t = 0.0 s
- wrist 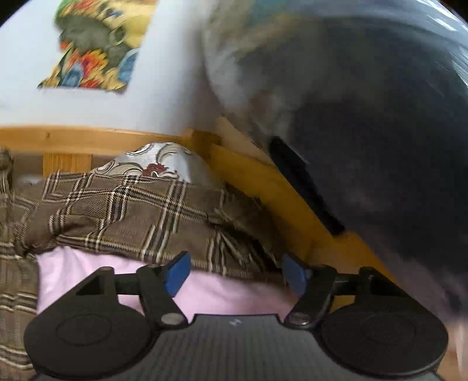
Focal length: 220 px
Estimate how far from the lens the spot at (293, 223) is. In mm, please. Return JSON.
{"result_mm": 273}
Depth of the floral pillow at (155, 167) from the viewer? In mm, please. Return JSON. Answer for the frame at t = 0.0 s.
{"result_mm": 292}
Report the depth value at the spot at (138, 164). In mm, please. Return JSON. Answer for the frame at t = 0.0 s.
{"result_mm": 301}
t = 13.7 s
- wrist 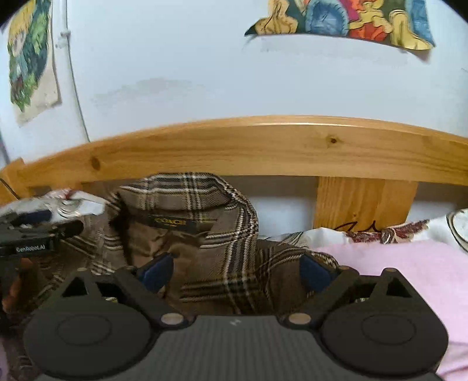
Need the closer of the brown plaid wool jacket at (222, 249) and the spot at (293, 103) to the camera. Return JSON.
{"result": "brown plaid wool jacket at (222, 249)"}
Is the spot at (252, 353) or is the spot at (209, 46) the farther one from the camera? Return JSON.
{"result": "spot at (209, 46)"}
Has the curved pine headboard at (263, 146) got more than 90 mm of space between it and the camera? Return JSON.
{"result": true}
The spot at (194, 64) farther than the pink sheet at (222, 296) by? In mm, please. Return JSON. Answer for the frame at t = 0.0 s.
{"result_mm": 278}
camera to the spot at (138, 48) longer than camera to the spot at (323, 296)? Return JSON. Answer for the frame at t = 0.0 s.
{"result": true}
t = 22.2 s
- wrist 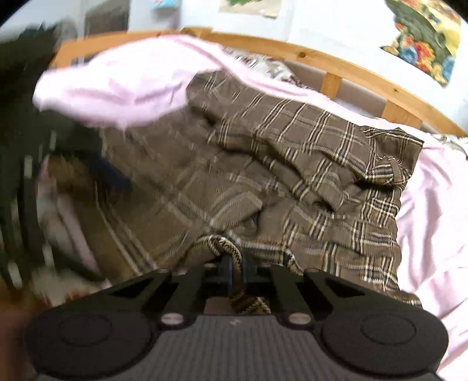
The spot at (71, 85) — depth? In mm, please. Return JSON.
{"result_mm": 322}
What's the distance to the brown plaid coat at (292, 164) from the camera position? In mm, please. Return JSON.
{"result_mm": 295}
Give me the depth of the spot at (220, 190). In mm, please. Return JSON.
{"result_mm": 232}
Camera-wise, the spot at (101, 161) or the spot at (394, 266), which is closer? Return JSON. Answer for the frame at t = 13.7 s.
{"result": "spot at (394, 266)"}
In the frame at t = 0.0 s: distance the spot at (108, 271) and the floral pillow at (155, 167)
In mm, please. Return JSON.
{"result_mm": 236}
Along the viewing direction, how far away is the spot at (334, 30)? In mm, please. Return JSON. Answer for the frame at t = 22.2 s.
{"result_mm": 457}
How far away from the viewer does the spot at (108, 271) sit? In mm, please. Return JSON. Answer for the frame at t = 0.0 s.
{"result_mm": 80}
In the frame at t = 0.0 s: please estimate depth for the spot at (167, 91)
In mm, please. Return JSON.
{"result_mm": 452}
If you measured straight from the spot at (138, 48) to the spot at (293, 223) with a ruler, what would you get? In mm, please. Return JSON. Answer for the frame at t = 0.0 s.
{"result_mm": 503}
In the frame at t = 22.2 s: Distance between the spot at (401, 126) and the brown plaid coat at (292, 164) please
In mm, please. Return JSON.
{"result_mm": 380}
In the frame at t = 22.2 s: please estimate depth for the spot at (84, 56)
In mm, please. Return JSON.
{"result_mm": 390}
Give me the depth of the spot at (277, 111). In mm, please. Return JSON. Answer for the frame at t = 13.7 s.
{"result_mm": 235}
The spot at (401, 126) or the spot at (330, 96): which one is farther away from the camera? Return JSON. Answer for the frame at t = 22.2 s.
{"result": "spot at (330, 96)"}
